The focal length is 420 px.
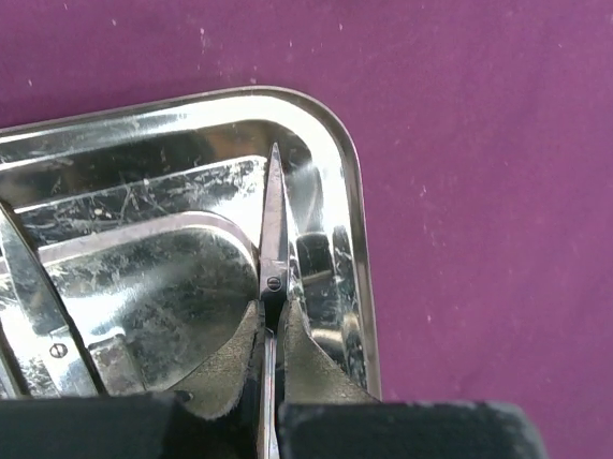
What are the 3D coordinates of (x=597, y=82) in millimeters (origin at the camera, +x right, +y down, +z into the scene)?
(126, -64, 182)

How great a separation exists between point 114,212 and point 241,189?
0.039 meters

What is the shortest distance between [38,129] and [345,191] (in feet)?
0.310

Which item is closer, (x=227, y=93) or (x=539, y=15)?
(x=227, y=93)

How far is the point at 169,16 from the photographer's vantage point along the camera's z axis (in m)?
0.114

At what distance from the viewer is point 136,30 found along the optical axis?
0.112 m

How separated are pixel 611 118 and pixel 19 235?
24.0 centimetres

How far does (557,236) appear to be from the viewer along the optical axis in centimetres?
20.5

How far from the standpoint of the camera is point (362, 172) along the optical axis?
6.01 inches

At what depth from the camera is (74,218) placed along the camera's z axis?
0.120 meters

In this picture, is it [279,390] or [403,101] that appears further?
[403,101]

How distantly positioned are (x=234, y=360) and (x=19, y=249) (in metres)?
0.075

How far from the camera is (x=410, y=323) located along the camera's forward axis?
18.5cm

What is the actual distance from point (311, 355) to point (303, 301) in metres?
0.066

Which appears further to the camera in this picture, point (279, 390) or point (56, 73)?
point (56, 73)

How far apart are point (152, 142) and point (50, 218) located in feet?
0.119

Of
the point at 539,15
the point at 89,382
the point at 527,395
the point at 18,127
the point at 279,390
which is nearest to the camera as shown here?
the point at 279,390

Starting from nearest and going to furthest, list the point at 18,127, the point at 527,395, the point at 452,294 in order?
the point at 18,127 < the point at 452,294 < the point at 527,395

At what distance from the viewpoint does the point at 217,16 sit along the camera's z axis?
4.67 inches

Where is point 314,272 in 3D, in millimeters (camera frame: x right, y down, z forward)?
(3, 16, 155)

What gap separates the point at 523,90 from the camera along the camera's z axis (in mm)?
168

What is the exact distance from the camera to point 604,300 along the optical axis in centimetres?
23.8

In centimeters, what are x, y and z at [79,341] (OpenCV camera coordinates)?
(-7.2, 3.6, 13.1)
